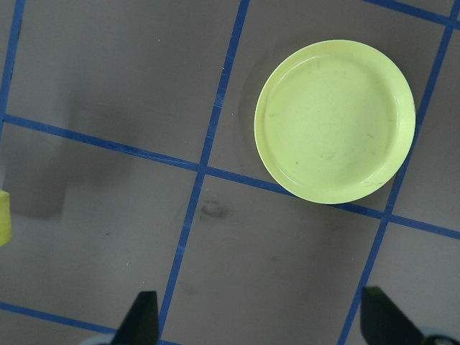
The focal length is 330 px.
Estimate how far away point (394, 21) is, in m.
0.379
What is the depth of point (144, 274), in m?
0.424
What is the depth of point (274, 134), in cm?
39.4
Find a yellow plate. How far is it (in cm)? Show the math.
Position in the image: (334, 121)
Endpoints: (334, 40), (334, 203)
Apparent size = 203 - 40 = 163 px
Physical size ≈ 18.5 cm
Depth = focal length · physical size / apparent size = 330 · 18.5 / 163 = 37.5 cm
